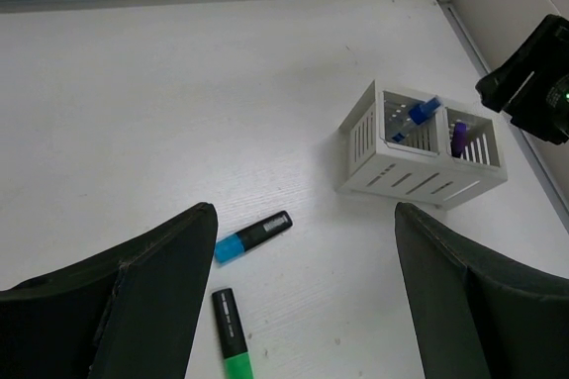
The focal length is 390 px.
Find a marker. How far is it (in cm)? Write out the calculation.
Pixel: (236, 357)
Edge pixels: (220, 341), (243, 335)
Apparent size = √((243 - 220)² + (341 - 335)²) = 24 px
Real size ≈ 2.5 cm
Depth = focal length × real size / apparent size = 390 × 2.5 / 24 = 40.6 cm
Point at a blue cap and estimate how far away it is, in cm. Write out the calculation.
Pixel: (421, 112)
Edge pixels: (412, 119), (439, 99)
Apparent size = √((439 - 412)² + (119 - 99)²) = 34 px
Real size ≈ 4.1 cm
Depth = focal length × real size / apparent size = 390 × 4.1 / 34 = 47.0 cm
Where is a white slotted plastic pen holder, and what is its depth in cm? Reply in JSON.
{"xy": [417, 169], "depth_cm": 47.8}
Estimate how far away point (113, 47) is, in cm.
53.3
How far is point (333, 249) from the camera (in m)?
0.52
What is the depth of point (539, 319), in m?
0.05
